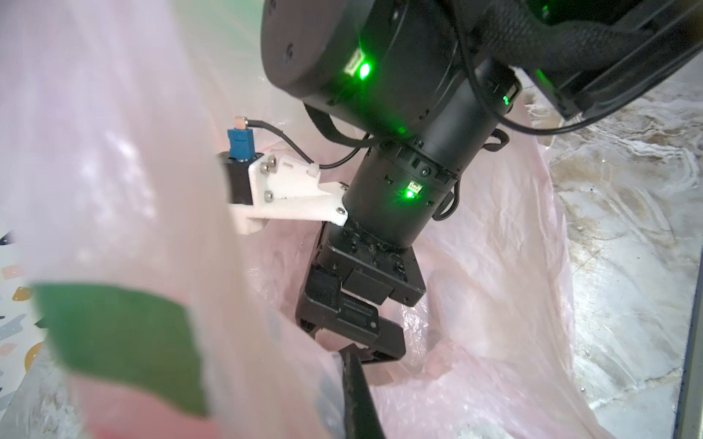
The spot at pixel x=357, y=189 or the spot at pixel x=333, y=310, farther from camera?
the spot at pixel x=357, y=189
The spot at pixel x=509, y=14 or the spot at pixel x=367, y=274, farther from camera?
the spot at pixel x=367, y=274
The spot at pixel x=630, y=141 or the spot at pixel x=457, y=146, farther from camera?
the spot at pixel x=630, y=141
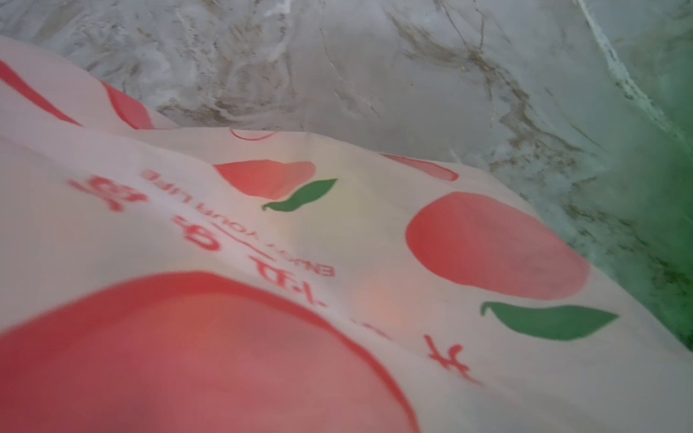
The spot at pixel x=110, y=24 or the spot at pixel x=661, y=193, farther from camera?
the spot at pixel x=110, y=24
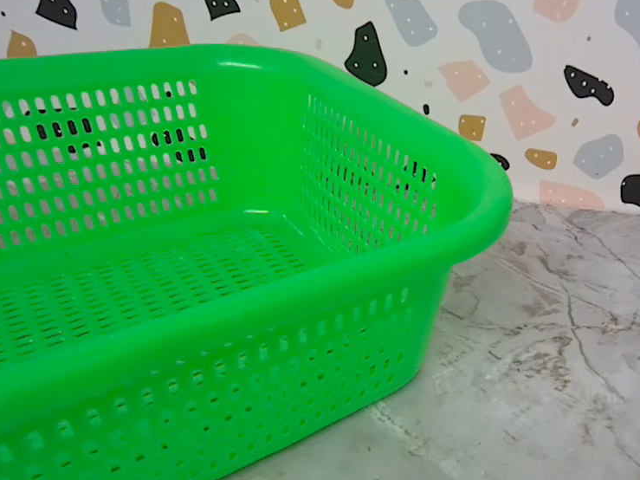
The spot at pixel x=623, y=124 or the spot at pixel x=491, y=204, farther from camera?
the spot at pixel x=623, y=124
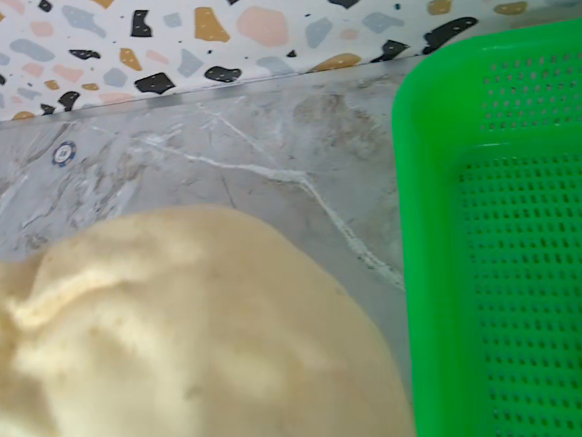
The spot at pixel x=298, y=219 or the spot at pixel x=60, y=133, farther from camera?
the spot at pixel x=60, y=133
